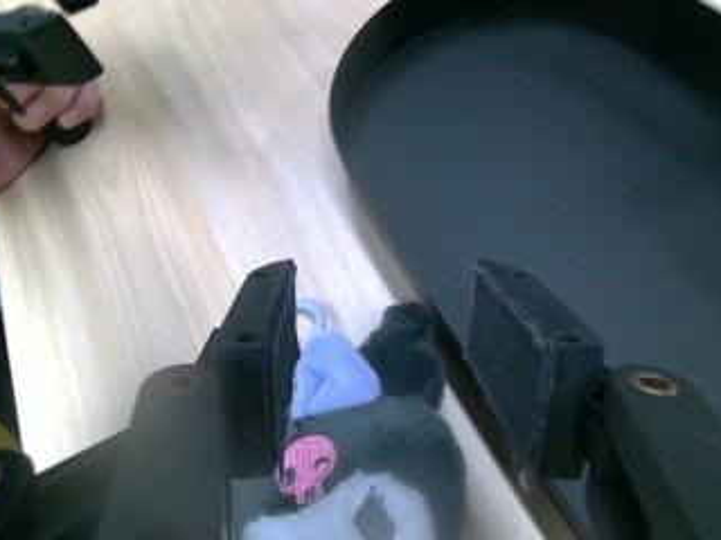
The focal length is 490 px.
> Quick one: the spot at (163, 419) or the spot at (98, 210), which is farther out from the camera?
spot at (98, 210)
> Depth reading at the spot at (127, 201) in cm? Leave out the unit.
24.2
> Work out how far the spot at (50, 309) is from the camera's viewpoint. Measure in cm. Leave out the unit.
22.1
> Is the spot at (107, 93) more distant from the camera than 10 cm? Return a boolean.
True
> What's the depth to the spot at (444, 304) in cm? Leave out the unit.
18.9
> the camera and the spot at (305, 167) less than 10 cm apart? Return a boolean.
False
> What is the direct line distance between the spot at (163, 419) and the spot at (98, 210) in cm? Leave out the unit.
21.8
